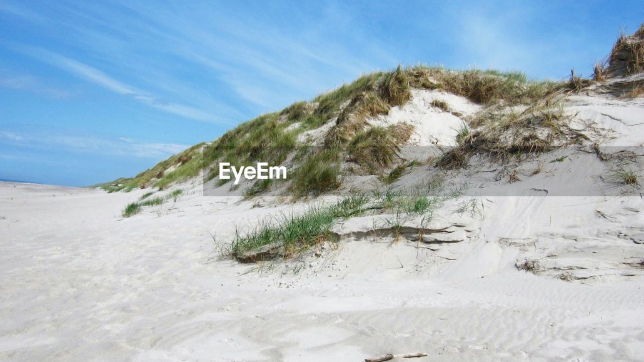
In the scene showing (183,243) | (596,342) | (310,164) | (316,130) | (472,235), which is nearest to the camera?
(596,342)

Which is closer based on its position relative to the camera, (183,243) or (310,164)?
(183,243)

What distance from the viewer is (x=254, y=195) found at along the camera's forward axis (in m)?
8.76

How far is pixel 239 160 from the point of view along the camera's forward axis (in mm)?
12230

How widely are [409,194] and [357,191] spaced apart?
109 cm

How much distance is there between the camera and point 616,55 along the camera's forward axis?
8.04 m

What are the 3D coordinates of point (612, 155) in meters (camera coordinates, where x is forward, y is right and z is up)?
(5.31, 3.83, 0.33)

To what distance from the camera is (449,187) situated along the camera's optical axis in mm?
6042

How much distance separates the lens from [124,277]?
4.36 meters

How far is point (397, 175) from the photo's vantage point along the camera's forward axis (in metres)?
7.37

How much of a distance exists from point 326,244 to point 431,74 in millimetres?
7190

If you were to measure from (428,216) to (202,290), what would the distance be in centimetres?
260

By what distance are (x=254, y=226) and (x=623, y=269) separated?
459cm

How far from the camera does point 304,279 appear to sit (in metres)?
4.21

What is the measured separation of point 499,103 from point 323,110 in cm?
528

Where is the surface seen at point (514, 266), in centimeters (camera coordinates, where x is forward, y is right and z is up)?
(407, 193, -86)

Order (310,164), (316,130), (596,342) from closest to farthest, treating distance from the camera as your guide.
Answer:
(596,342), (310,164), (316,130)

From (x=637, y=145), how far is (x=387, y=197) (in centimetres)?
338

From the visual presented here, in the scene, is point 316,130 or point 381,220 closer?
point 381,220

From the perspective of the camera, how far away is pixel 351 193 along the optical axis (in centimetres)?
698

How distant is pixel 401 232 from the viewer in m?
4.65

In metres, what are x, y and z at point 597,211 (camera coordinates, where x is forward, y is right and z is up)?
(4.52, 3.08, -0.34)

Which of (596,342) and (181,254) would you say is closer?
(596,342)
